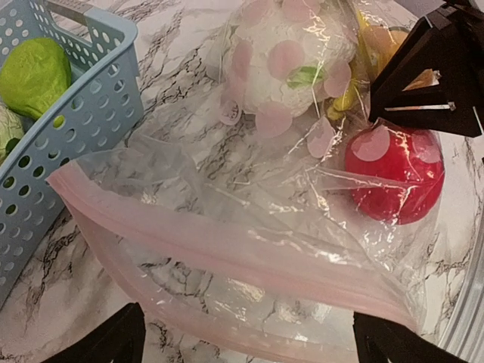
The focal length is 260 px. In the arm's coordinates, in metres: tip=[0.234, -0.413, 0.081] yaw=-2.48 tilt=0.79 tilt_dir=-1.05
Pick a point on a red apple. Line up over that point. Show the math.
Red apple: at (386, 151)
Where the gripper would land: (235, 303)
Gap right in the image: about 0.091 m
Gap up in the image: about 0.088 m
Image right, in the arm's axes = (cos(yaw), sin(yaw)) = (cos(-2.48), sin(-2.48)) = (-0.789, -0.614)
Image up, in the arm's axes = (-sin(yaw), cos(yaw)) = (0.614, -0.789)
Move = gap right * image right + gap up * image up = 0.091 * (-0.789, -0.614) + 0.088 * (0.614, -0.789) = (-0.018, -0.125) m
Target = tip + move = (0.234, -0.413) + (-0.018, -0.125) = (0.216, -0.538) m
Distance to move = sqrt((-0.018)^2 + (-0.125)^2) = 0.126 m
Lined up before moving (within 0.02 m)? 0.126 >= 0.02, so no
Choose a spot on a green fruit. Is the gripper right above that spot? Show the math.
Green fruit: at (35, 71)
Where the gripper would land: (235, 303)
Gap right in the image: about -0.165 m
Gap up in the image: about 0.154 m
Image right, in the arm's axes = (cos(yaw), sin(yaw)) = (cos(-2.48), sin(-2.48)) = (-0.789, -0.614)
Image up, in the arm's axes = (-sin(yaw), cos(yaw)) = (0.614, -0.789)
Move = gap right * image right + gap up * image up = -0.165 * (-0.789, -0.614) + 0.154 * (0.614, -0.789) = (0.225, -0.020) m
Target = tip + move = (0.234, -0.413) + (0.225, -0.020) = (0.459, -0.433) m
Distance to move = sqrt(0.225^2 + (-0.020)^2) = 0.226 m
Lined up (within 0.02 m)? 0.226 >= 0.02, so no
